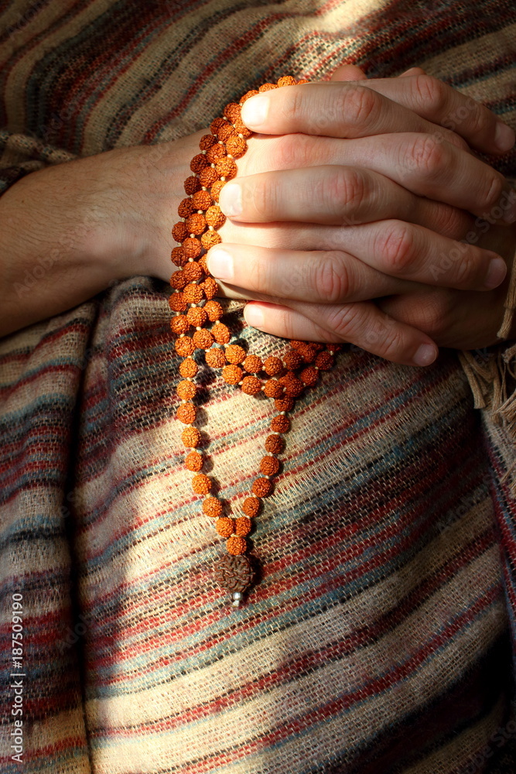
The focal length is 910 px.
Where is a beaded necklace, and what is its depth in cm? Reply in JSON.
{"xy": [227, 354], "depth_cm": 34.8}
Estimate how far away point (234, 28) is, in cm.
39.1
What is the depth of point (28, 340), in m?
0.40
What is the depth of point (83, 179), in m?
0.39
